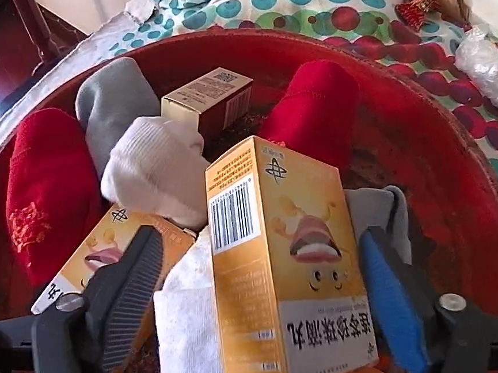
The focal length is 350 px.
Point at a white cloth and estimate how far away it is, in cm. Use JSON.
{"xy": [186, 325], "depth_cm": 12.7}
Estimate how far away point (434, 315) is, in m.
0.068
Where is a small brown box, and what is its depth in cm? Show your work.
Position in the image: (209, 98)
Endpoints: (196, 79), (225, 129)
Apparent span = sqrt((225 - 196)**2 + (129 - 79)**2) = 58 px
Actual span ~ 3.9 cm
Distance from the camera = focal length * actual span / apparent span = 350 * 3.9 / 58 = 23.5 cm
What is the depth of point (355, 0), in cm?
32.8
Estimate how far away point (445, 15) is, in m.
0.357
